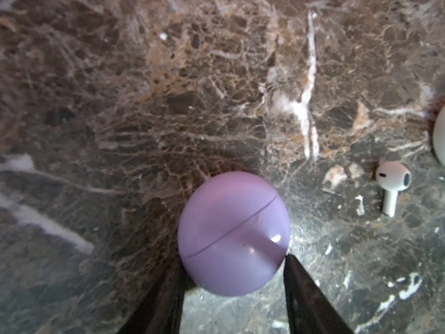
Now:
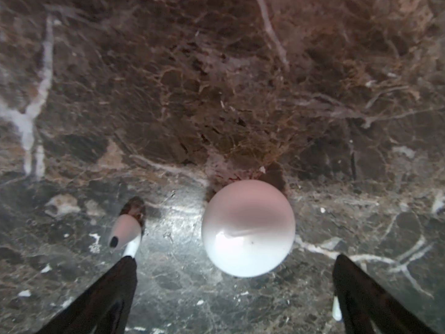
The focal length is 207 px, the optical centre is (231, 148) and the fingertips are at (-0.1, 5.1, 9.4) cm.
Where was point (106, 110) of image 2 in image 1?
[353, 77]
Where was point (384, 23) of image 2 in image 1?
out of view
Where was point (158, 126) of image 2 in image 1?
[387, 77]
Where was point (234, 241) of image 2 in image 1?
out of view
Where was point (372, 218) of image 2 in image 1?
out of view
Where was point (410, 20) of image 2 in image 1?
out of view
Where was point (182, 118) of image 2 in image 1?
[400, 64]
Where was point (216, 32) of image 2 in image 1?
out of view
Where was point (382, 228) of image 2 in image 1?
out of view
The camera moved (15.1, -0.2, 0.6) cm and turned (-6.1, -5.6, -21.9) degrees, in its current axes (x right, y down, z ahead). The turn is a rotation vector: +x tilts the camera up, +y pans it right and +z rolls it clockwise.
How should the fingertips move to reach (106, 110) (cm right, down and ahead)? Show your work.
In image 1: (353, 77)
Lens distortion: small
With the camera's turn undone = (353, 77) rotated by (6.1, 5.6, 21.9) degrees = (411, 107)
Disparity in x = 411 - 106 = 305 px
Pixels from centre = 411 - 231 = 180 px
Depth = (focal length * move right - pixels from centre * move ahead) / disparity = (207 * 15.1 - 180 * 0.6) / 305 = (3125.7 - 108) / 305 = 3017.7 / 305 = 9.9 cm
Right of the camera = (x - centre x) * depth / focal length = (106 - 231) * 9.9 / 207 = -6.0 cm
Down from the camera = (y - centre y) * depth / focal length = (110 - 148) * 9.9 / 207 = -1.8 cm
From the fingertips = (right, down, depth) - fingertips = (-6.0, -1.8, 9.9) - (-0.1, 5.1, 9.4) = (-5.9, -6.9, 0.5) cm
If I closed now, would that point be between the fingertips? no
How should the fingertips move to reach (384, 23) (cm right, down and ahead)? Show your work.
In image 1: out of view, so can't triangulate
Depth ~ 10.4 cm
Right of the camera ~ 7.7 cm
Down from the camera ~ -5.9 cm
From the fingertips = (right, down, depth) - fingertips = (7.7, -5.9, 10.4) - (-0.1, 5.1, 9.4) = (7.8, -11.0, 1.0) cm
If I closed now, would that point be between the fingertips? no
